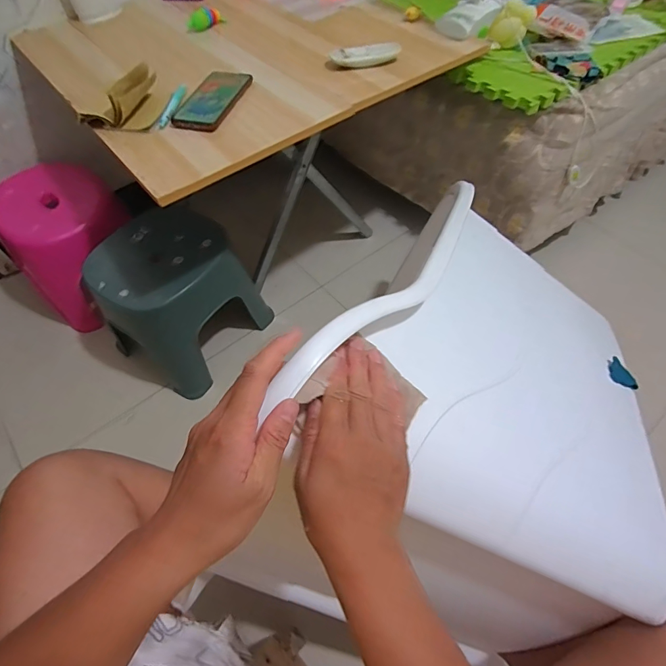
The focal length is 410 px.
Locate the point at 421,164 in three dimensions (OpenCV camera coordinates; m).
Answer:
(0.241, -0.459, 1.123)

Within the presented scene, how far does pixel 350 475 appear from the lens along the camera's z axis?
0.265 metres

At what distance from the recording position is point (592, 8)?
3.261 feet

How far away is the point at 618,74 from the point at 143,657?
1.284m

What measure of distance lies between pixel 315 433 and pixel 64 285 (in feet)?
3.150

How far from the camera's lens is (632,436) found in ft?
1.509

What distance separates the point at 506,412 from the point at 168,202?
536mm

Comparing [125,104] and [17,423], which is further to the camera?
[17,423]

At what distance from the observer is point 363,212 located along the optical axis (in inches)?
52.10

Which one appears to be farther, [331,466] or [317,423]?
[317,423]

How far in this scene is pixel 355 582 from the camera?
25.1 cm

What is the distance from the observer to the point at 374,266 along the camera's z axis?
47.20 inches

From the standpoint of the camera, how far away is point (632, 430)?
0.470 meters

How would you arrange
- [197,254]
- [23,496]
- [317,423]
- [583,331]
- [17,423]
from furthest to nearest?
[17,423] → [197,254] → [583,331] → [23,496] → [317,423]

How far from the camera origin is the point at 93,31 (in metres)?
0.920

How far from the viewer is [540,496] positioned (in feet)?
1.516

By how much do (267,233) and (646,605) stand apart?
2.937 ft

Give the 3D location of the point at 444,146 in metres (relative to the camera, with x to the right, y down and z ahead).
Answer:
(0.278, -0.460, 1.018)

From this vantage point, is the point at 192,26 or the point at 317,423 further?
the point at 192,26

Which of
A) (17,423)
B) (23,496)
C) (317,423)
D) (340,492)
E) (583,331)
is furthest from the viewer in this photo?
(17,423)

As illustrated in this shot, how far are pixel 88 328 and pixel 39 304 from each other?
14.2cm

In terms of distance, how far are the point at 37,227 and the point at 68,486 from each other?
0.655 meters

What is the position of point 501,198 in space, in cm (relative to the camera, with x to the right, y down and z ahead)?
(39.0, -31.1, 94.6)
